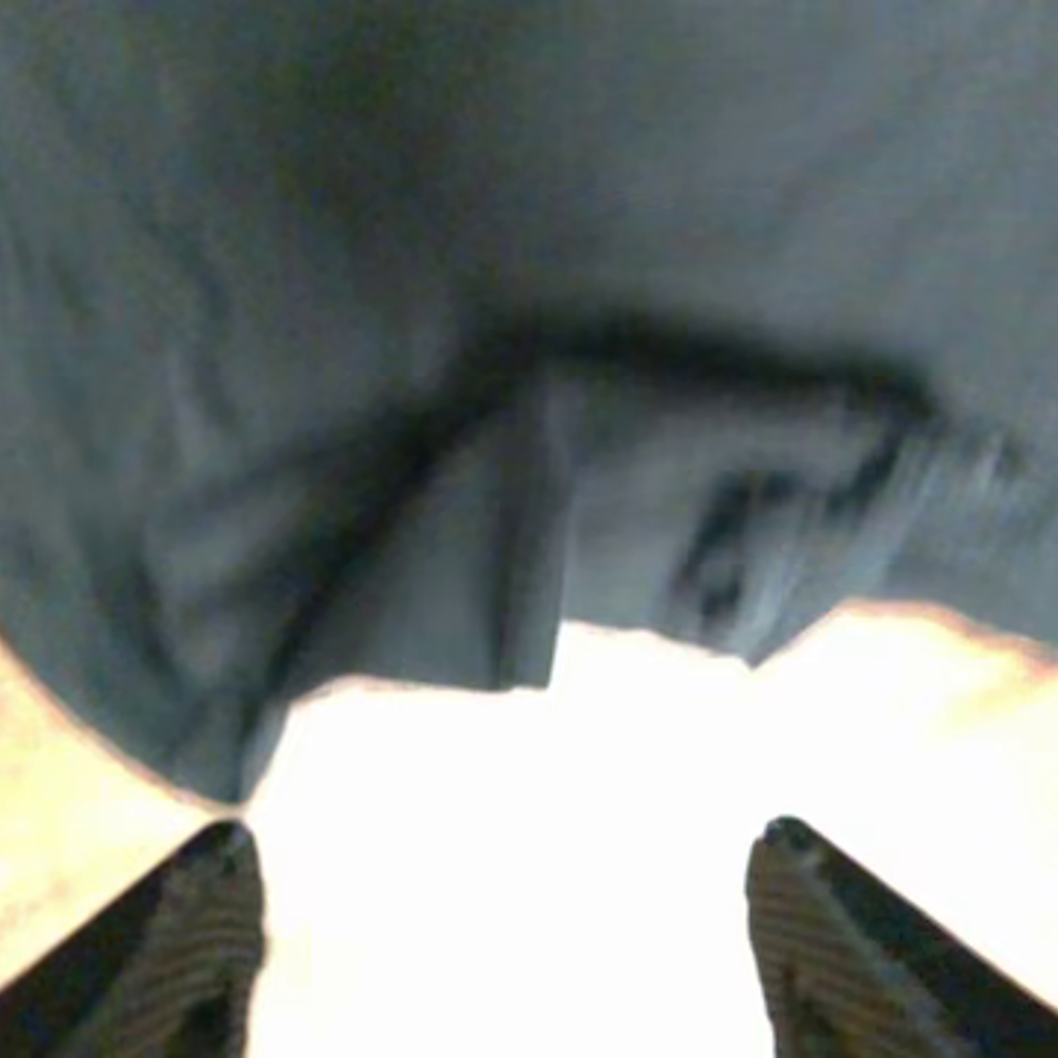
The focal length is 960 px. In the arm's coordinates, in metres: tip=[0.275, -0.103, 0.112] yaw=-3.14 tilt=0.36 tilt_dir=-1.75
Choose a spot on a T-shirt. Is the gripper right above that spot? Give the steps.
T-shirt: at (686, 318)
Where the gripper would land: (466, 627)
Error right in the picture ≈ 0.048 m
Error up in the picture ≈ 0.069 m
Picture right, in the arm's axes = (cos(yaw), sin(yaw)) = (cos(-3.14), sin(-3.14)) = (-1.000, -0.002)
Picture up, in the arm's axes = (-sin(yaw), cos(yaw)) = (0.002, -1.000)
Move = error right · picture right + error up · picture up = 0.048 · (-1.000, -0.002) + 0.069 · (0.002, -1.000) = (-0.048, -0.069) m
Target = tip + move = (0.275, -0.103) + (-0.048, -0.069) = (0.227, -0.172) m
Distance to move = √((-0.048)² + (-0.069)²) = 0.084 m
Lined up (within 0.02 m)? 0.084 ≥ 0.02, so no
